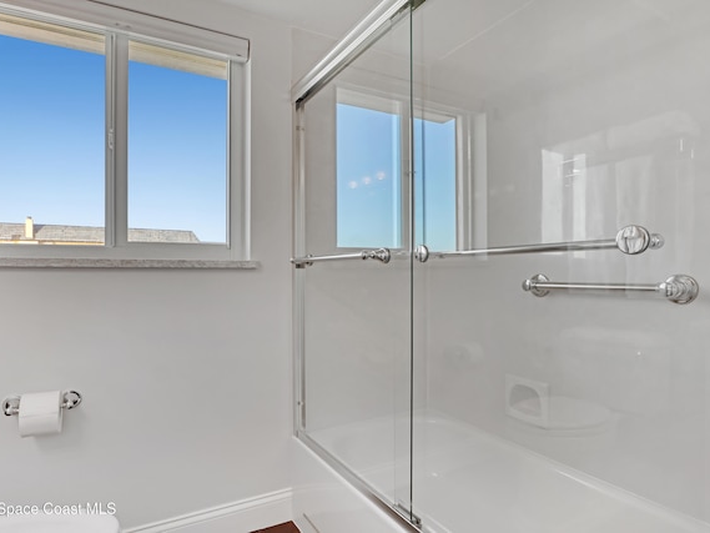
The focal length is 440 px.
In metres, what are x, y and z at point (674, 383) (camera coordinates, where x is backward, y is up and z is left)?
(-1.25, -0.33, -0.90)

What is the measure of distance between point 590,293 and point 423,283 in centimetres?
55

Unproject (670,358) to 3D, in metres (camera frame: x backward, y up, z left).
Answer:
(-1.26, -0.26, -0.90)

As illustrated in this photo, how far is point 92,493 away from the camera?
1589 millimetres

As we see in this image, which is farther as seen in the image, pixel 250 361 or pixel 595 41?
pixel 250 361

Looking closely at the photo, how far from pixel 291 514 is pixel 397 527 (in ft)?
2.73

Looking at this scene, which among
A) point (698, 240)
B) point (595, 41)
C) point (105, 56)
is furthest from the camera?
point (105, 56)

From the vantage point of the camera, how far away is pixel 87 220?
1664mm

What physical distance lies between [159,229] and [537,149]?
4.98 ft

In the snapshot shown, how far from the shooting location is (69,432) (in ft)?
5.09

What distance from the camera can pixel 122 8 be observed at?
1653mm

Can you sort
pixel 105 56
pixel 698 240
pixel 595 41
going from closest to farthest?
pixel 698 240
pixel 595 41
pixel 105 56

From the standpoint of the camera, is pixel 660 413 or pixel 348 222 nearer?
pixel 660 413

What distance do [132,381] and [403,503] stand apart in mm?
1092

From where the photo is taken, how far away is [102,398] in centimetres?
161

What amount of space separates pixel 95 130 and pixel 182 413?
3.84 ft

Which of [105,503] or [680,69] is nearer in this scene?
[680,69]

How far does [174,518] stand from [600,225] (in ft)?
6.24

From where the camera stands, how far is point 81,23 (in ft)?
5.29

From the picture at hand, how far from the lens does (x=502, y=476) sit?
1.67 m

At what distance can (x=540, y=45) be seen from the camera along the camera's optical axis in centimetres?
160

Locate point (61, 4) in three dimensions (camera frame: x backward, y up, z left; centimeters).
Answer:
(-156, 95, 106)

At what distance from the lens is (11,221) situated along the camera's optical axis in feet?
5.10
